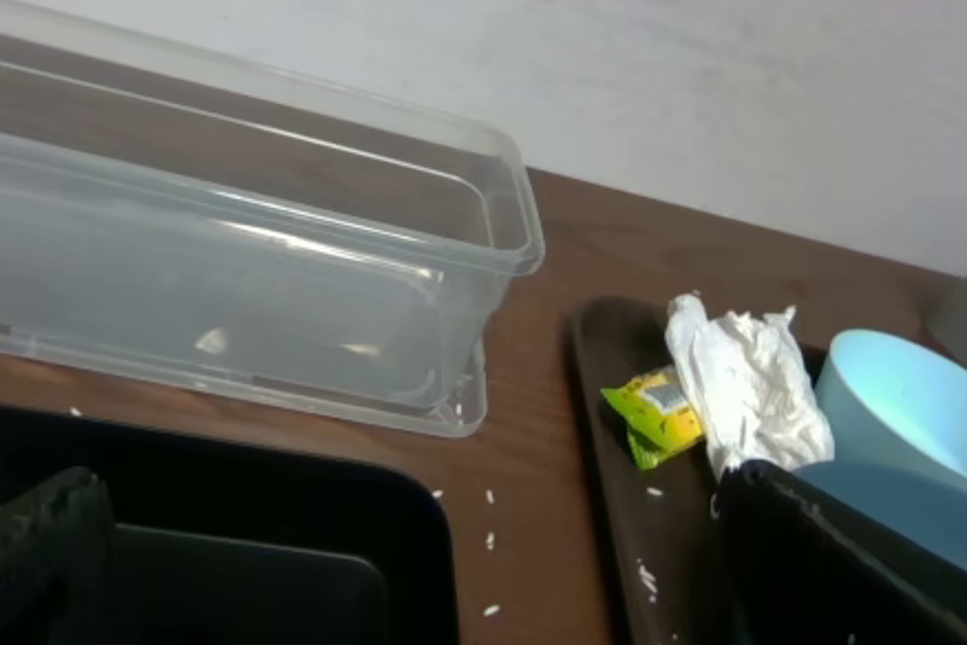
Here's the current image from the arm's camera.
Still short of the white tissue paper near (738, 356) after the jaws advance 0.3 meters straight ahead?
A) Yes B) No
B)
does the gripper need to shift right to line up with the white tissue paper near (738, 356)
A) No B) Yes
B)
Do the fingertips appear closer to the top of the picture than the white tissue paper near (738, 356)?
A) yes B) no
B)
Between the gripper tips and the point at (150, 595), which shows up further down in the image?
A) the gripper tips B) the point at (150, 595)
B)
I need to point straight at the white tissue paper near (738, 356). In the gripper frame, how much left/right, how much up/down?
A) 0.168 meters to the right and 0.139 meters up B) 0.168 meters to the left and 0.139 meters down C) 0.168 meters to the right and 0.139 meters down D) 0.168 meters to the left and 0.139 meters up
C)
